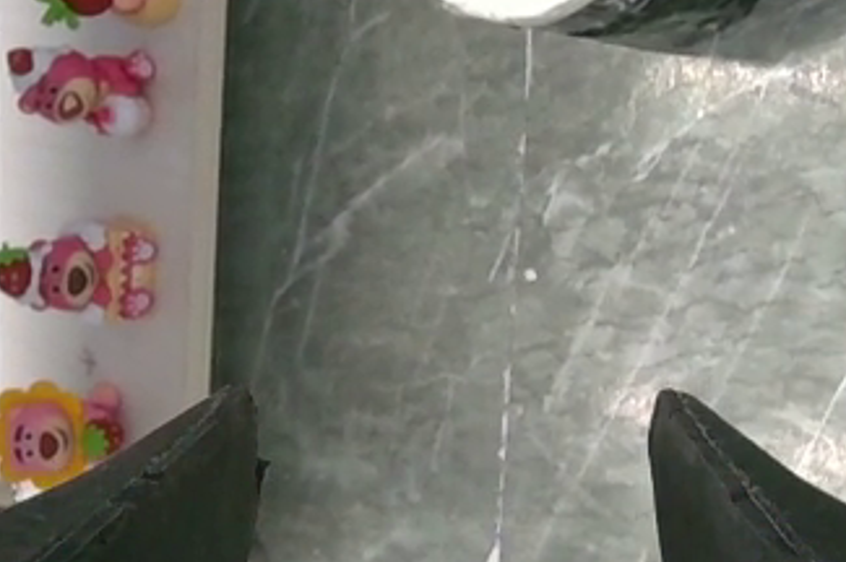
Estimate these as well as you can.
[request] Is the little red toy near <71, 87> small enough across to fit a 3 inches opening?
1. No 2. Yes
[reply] 2.
